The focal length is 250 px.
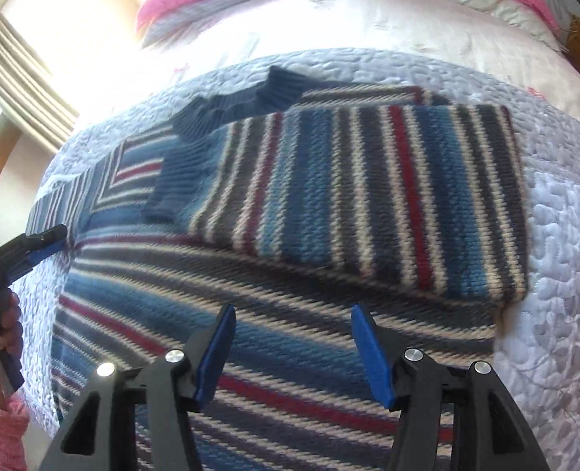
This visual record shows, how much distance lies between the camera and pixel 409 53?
0.234 meters

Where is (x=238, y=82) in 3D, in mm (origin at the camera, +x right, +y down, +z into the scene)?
(-71, -208, 285)

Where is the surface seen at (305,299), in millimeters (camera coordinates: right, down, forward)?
(10, 42, 161)

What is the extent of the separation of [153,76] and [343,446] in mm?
661

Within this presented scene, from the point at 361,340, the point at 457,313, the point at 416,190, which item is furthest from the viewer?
the point at 416,190

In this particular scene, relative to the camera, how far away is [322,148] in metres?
0.194

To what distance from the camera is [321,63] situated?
0.244 metres

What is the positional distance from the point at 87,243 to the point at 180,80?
310 millimetres

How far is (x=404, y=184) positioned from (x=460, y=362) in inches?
5.10

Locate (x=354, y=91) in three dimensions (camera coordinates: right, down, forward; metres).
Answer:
(0.063, -0.143, 0.209)

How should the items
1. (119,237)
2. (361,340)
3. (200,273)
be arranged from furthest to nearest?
1. (119,237)
2. (200,273)
3. (361,340)

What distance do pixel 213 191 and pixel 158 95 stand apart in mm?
307

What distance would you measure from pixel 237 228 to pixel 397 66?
9.81 inches

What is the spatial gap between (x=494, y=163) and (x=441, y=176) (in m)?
0.052

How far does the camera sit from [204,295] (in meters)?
0.179

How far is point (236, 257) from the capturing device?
0.608 ft

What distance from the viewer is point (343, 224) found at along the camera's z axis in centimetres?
16.5

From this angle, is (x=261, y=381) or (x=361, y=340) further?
(x=261, y=381)

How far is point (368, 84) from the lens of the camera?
20.7 centimetres

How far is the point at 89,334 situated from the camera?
203mm

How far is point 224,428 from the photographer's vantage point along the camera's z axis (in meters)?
0.133

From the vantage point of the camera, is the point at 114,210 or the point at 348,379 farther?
the point at 114,210

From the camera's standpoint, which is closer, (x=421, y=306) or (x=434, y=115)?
(x=421, y=306)
